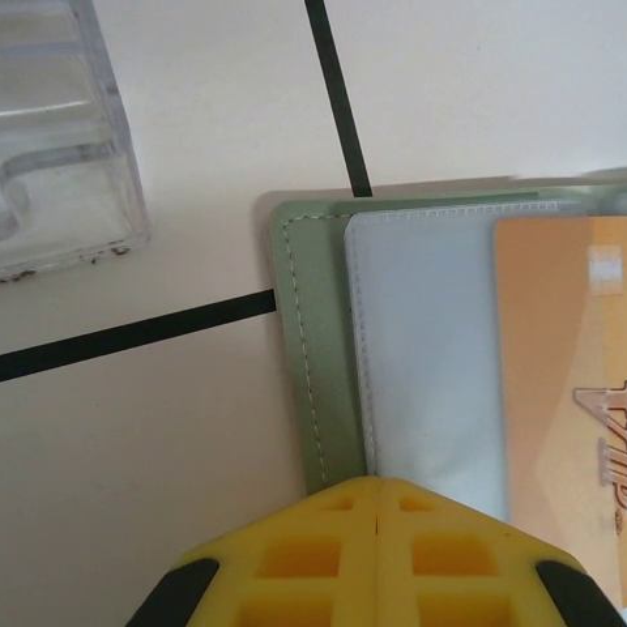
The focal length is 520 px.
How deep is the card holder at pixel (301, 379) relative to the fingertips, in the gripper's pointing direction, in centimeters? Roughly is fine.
About 1 centimeter

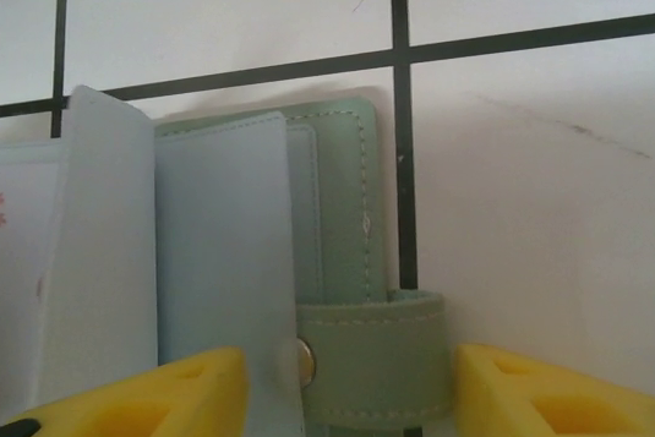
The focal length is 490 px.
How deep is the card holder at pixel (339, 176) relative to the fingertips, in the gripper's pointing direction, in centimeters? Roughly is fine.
About 3 centimeters

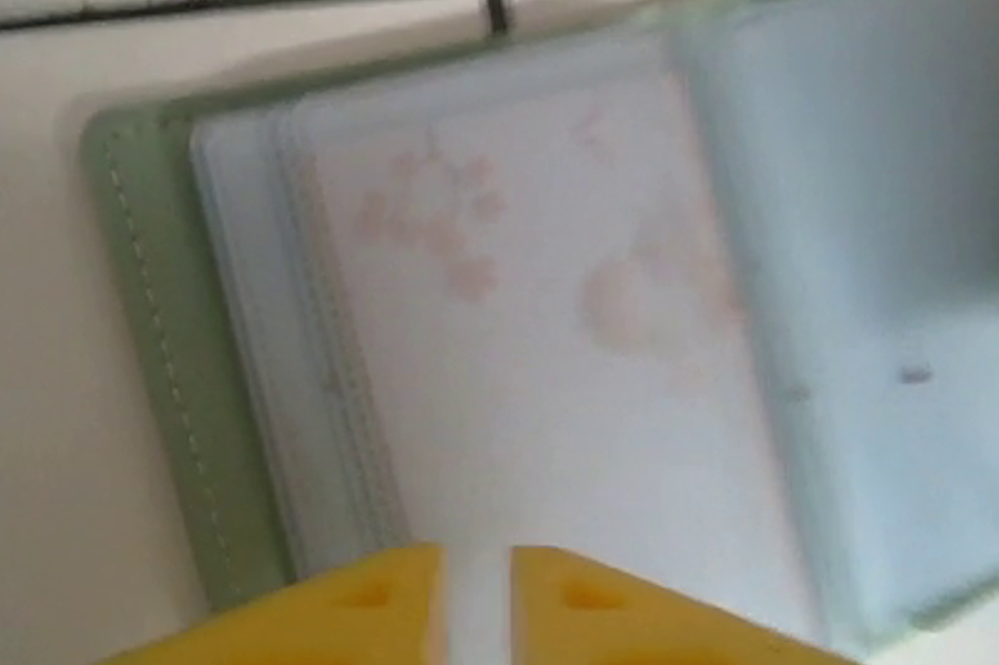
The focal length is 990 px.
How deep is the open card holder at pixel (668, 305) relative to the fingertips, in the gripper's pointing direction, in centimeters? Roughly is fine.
About 5 centimeters

